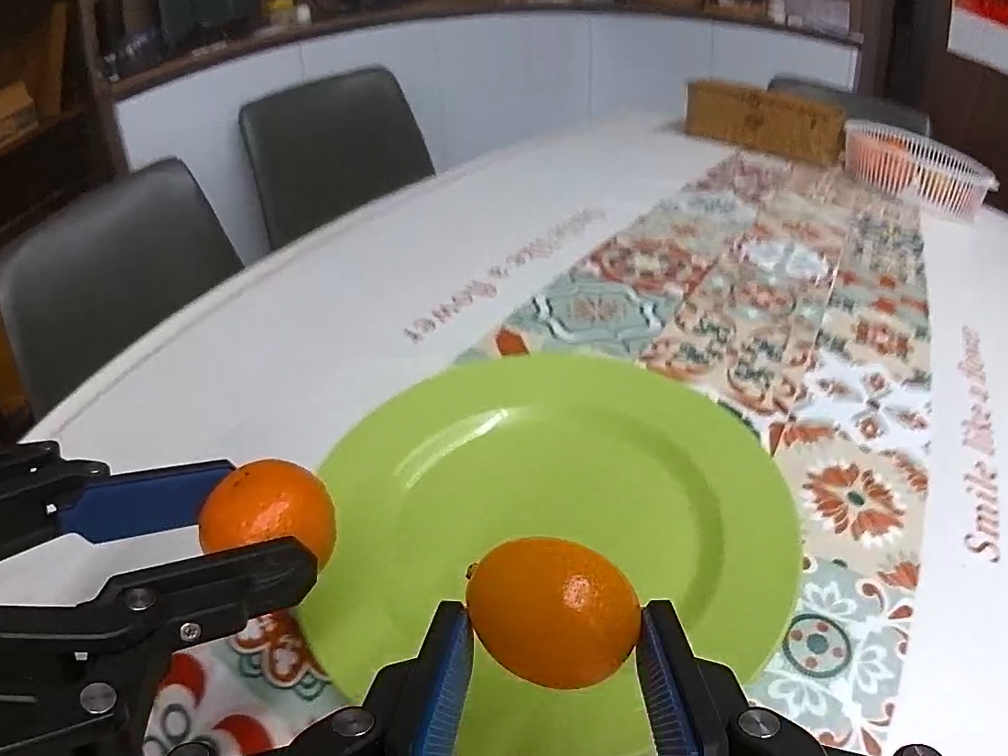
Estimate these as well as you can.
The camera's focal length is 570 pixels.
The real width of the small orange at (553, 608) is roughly 0.036m.
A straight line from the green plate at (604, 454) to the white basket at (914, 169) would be 0.726m long.
